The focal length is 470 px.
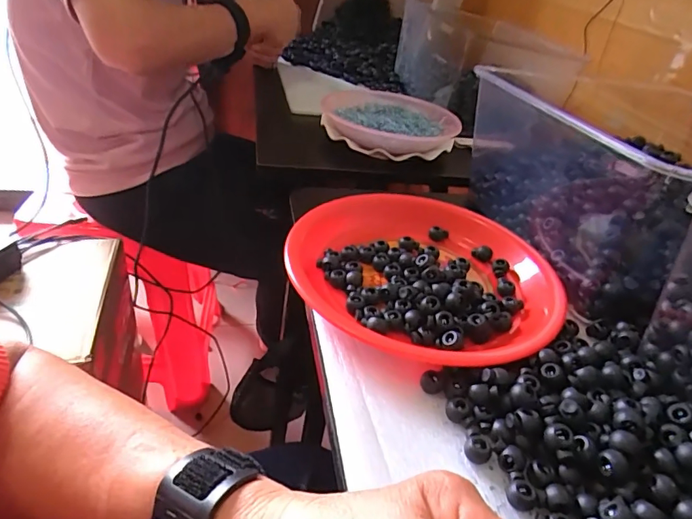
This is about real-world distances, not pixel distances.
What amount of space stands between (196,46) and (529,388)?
63.7cm

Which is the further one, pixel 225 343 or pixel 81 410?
pixel 225 343

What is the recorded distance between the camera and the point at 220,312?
1436 mm

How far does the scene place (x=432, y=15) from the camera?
35.08 inches

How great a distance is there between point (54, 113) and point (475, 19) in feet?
2.434

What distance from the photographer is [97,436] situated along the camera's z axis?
0.815ft

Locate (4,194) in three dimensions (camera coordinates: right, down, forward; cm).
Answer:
(-113.4, -21.5, 157.7)

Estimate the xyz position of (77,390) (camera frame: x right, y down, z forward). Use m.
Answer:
(-0.155, 0.076, 0.275)

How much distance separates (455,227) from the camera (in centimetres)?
48.1

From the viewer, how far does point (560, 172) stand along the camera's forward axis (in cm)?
48.1

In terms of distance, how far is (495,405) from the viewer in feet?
0.992

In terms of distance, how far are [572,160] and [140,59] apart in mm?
565

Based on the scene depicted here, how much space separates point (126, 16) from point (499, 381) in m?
0.612

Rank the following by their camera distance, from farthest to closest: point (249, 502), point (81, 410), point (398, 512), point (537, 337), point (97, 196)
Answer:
point (97, 196)
point (537, 337)
point (81, 410)
point (249, 502)
point (398, 512)

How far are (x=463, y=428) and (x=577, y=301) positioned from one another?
181mm

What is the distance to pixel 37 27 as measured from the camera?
2.210ft

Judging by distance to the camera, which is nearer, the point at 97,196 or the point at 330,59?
the point at 97,196

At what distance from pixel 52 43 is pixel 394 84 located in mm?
553

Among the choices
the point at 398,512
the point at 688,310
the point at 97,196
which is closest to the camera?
the point at 398,512

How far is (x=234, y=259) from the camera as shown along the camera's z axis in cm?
93.8

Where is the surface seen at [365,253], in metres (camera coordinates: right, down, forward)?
(0.017, -0.006, 0.429)

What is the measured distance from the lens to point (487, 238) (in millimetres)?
468

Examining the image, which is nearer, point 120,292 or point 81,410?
point 81,410
